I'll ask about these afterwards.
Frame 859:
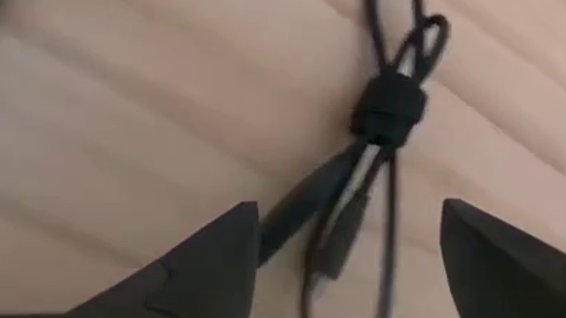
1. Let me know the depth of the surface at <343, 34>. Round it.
0.15 meters.
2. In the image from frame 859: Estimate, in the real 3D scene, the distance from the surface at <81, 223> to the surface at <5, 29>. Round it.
0.05 meters.
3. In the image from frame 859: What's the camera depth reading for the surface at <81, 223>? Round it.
0.13 meters.
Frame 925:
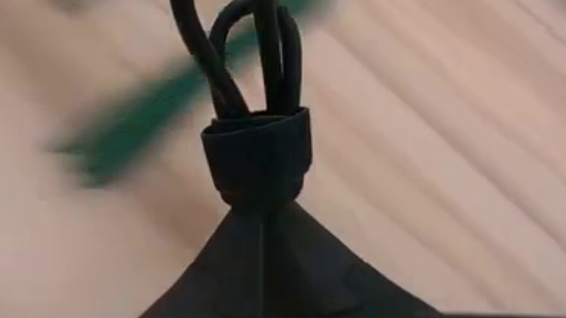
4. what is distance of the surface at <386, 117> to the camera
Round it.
0.29 meters.
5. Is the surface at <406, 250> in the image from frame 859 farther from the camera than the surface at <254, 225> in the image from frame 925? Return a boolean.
True
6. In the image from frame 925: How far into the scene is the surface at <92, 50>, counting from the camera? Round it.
0.26 meters.
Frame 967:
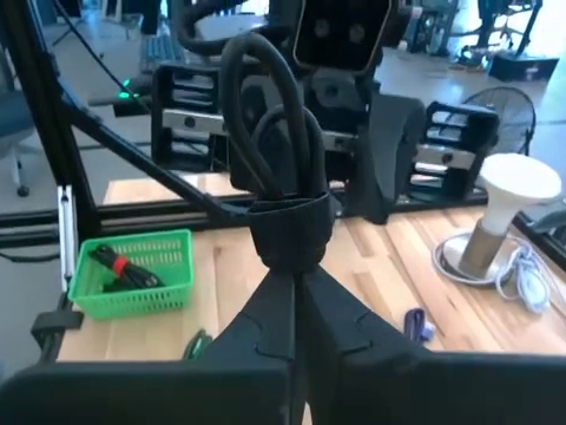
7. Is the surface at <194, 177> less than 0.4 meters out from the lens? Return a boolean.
False
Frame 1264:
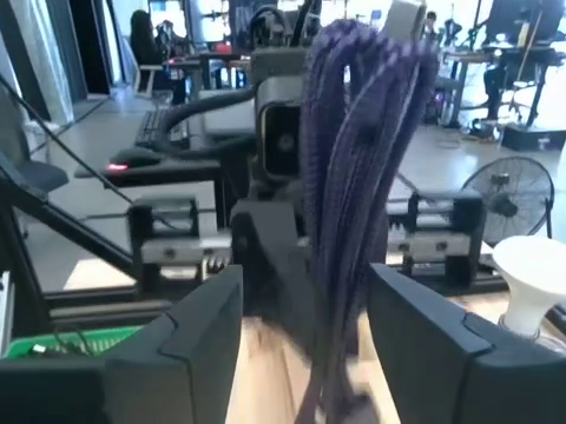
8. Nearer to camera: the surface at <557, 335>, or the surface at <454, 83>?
The surface at <557, 335>.
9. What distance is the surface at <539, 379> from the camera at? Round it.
0.05 meters.
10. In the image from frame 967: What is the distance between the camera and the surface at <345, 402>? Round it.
0.06 meters.
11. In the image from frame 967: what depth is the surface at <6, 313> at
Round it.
1.49 meters.
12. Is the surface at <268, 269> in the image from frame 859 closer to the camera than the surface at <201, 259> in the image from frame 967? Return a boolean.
True
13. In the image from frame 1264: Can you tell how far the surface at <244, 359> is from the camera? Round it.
0.49 meters.
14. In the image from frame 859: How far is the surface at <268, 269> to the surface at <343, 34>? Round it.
0.08 meters.
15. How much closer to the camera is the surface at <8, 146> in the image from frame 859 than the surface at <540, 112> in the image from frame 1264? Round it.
4.40 meters.
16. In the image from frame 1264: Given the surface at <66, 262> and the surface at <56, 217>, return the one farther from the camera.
The surface at <66, 262>.
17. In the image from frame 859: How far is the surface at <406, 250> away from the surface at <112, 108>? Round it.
0.10 meters.
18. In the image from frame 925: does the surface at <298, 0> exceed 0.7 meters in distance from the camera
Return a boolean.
False
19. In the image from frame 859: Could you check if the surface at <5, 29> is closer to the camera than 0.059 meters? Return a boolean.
False
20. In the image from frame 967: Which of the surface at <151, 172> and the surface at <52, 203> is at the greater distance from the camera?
The surface at <52, 203>.
